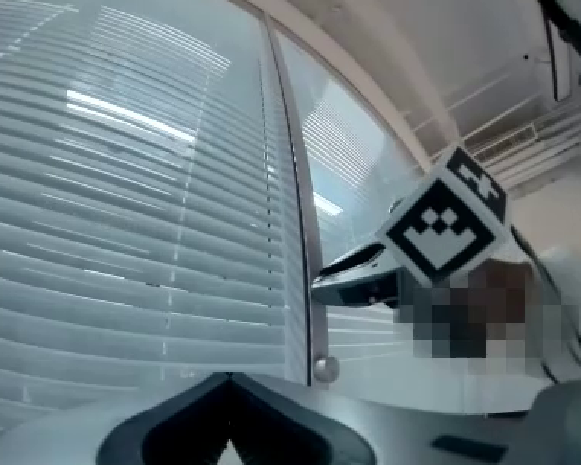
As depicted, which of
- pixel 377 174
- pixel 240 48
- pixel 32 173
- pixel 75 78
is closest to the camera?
pixel 32 173

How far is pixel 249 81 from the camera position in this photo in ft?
1.42

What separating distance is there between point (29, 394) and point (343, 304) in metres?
0.28

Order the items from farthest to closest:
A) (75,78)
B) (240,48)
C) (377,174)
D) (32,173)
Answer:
(377,174) → (240,48) → (75,78) → (32,173)

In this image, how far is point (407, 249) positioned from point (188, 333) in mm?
184

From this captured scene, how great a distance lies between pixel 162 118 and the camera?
0.807 feet

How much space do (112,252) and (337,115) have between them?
2.688 ft

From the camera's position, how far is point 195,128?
0.28 meters

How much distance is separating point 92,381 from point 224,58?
0.58 m

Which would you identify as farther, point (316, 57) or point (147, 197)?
point (316, 57)

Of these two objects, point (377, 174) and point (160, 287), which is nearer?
point (160, 287)

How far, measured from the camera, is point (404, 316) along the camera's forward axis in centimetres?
19.4

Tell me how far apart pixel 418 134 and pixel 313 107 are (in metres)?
3.14

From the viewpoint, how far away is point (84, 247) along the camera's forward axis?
0.14 metres

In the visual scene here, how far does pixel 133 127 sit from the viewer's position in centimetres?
21.1

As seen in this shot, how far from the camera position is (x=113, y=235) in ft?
0.52

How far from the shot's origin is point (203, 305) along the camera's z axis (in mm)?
193

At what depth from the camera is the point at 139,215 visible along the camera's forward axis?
0.18m

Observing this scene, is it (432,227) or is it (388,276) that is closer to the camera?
(432,227)

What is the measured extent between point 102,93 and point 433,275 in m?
0.37

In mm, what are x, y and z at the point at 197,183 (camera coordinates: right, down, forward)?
(-103, -58, 244)

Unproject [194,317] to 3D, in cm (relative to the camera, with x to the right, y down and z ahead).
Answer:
(-8.3, 7.6, 18.2)

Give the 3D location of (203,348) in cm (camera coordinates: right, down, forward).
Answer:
(-7.3, 10.3, 17.6)
